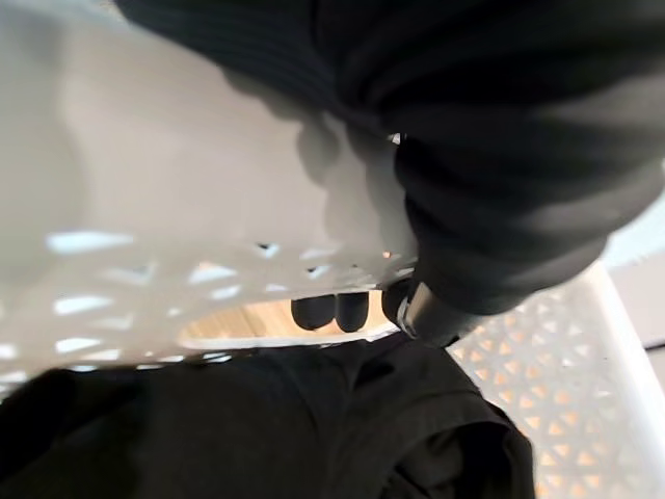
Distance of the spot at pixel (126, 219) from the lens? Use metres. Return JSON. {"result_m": 0.057}
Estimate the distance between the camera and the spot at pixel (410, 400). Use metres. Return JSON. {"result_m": 0.158}
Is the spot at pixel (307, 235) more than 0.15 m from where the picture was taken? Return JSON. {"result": false}
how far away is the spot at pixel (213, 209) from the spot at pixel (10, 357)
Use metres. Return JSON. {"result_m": 0.076}
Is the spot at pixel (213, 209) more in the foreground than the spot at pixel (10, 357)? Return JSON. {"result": true}
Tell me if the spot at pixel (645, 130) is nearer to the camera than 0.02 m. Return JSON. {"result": false}
